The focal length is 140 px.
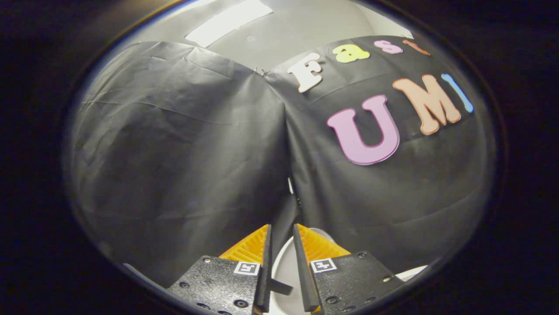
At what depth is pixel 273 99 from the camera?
89.0 centimetres

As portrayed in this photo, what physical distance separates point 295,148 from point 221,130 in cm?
39.8

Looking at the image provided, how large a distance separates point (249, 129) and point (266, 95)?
1.593 ft

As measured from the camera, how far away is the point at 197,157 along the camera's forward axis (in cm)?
37.6

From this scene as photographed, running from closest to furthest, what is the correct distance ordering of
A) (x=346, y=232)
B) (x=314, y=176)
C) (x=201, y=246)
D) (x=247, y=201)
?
(x=201, y=246) → (x=247, y=201) → (x=346, y=232) → (x=314, y=176)

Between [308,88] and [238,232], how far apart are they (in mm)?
959

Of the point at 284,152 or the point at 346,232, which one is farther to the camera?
the point at 284,152

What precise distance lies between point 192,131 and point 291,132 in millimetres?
533

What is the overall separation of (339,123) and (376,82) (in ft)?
1.200

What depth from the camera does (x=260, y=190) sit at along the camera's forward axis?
0.468 meters

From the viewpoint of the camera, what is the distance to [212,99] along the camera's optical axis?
0.516m

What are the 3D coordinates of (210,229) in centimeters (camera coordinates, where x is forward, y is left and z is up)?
(29.4, 19.4, -20.9)

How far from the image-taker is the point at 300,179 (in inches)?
26.55

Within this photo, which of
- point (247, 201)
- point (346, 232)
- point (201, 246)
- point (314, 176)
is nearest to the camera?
point (201, 246)

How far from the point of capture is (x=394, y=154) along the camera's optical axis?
1.433 feet

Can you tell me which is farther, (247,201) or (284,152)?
(284,152)

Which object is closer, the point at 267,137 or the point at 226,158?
the point at 226,158

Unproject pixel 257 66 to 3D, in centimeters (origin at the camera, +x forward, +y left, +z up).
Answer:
(116.8, 28.3, 116.7)

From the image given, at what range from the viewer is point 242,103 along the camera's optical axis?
0.663 m

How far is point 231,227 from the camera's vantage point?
332 millimetres

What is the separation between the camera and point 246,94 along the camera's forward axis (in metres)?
0.752

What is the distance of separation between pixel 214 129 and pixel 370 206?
700 mm

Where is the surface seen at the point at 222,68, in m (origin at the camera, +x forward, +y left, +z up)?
(0.690, 0.422, 0.731)
